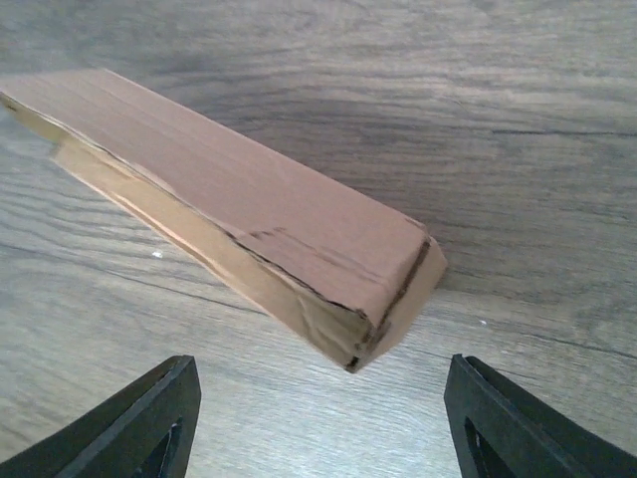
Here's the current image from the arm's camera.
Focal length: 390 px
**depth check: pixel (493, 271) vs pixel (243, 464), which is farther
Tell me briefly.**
Pixel (243, 464) is farther.

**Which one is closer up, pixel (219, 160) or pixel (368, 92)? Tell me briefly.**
Pixel (219, 160), I think.

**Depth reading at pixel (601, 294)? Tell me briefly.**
Approximately 18.1 cm.

